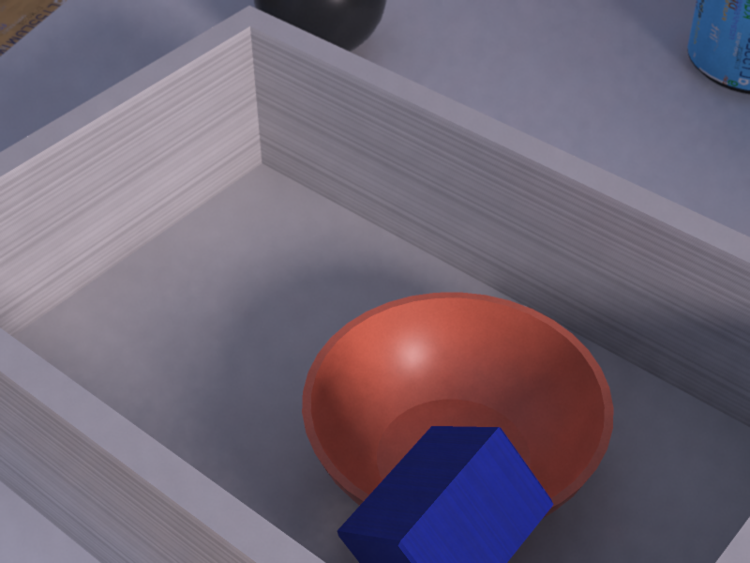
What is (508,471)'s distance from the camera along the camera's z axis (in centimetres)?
35.6

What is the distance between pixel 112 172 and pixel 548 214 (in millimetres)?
172

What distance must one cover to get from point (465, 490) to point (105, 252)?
0.23 m

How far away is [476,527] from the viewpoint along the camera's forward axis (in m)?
0.35

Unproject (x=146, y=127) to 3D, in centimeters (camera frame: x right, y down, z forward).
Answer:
(-9.1, -6.1, 49.9)

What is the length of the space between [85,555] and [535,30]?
14.60 inches

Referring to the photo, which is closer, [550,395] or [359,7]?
[550,395]

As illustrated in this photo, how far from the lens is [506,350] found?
459 millimetres

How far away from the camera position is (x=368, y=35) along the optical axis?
2.034 feet

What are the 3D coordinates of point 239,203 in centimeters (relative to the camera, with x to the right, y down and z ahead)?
(-5.9, -3.4, 55.0)

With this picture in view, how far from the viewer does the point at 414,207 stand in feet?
1.69

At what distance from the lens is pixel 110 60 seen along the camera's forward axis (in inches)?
25.10

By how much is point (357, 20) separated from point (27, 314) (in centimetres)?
21.8

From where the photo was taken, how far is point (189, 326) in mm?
496

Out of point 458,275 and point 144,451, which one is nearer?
point 144,451

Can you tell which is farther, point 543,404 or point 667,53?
point 667,53

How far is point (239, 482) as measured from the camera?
0.44 meters
